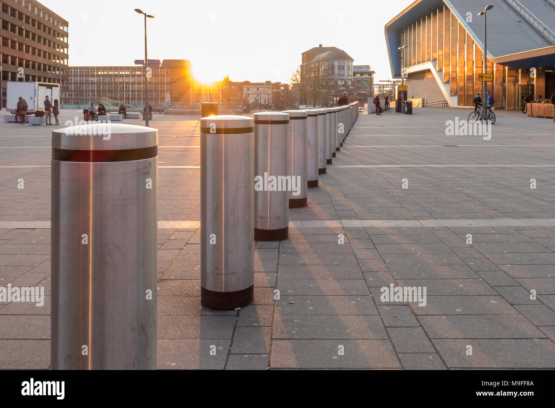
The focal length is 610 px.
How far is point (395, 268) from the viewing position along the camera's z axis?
4.77m

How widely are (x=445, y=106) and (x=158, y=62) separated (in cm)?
4306

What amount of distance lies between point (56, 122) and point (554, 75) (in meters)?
34.9

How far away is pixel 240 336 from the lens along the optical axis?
336cm

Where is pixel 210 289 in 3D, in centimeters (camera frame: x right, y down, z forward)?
(-43, 55, 385)

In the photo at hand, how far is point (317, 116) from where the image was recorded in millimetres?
8531

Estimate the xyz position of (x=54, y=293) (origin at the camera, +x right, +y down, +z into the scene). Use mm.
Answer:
(-850, 340, 2303)

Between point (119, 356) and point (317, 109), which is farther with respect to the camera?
point (317, 109)

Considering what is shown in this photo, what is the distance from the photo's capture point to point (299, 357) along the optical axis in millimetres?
3062

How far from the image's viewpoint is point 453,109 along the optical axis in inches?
2314

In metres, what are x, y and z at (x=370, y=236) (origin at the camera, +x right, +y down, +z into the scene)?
(0.92, 0.32, 5.95)

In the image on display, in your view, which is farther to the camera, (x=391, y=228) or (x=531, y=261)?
(x=391, y=228)

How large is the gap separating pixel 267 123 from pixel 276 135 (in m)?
0.13

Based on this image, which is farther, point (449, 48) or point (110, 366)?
point (449, 48)

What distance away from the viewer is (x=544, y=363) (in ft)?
9.77

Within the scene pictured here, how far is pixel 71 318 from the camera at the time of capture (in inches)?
88.8

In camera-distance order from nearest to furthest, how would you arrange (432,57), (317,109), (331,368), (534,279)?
(331,368), (534,279), (317,109), (432,57)

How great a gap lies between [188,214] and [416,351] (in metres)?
4.38

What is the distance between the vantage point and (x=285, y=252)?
5289 mm

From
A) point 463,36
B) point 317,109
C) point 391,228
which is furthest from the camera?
point 463,36

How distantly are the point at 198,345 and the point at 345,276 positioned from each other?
1.63 metres

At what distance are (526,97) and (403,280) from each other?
41.8m

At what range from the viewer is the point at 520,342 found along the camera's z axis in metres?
3.27
